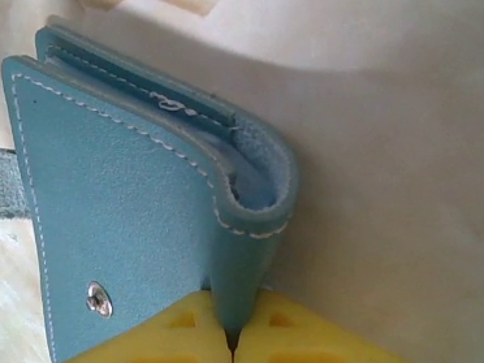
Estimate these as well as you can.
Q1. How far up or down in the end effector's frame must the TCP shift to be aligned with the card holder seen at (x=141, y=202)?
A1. You'd move 0.8 inches up.

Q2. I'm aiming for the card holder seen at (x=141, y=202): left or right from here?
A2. Easy: left.

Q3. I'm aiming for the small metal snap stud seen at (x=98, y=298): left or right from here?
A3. Easy: left.

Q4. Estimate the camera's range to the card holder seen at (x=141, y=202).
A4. Estimated at 3.6 inches.

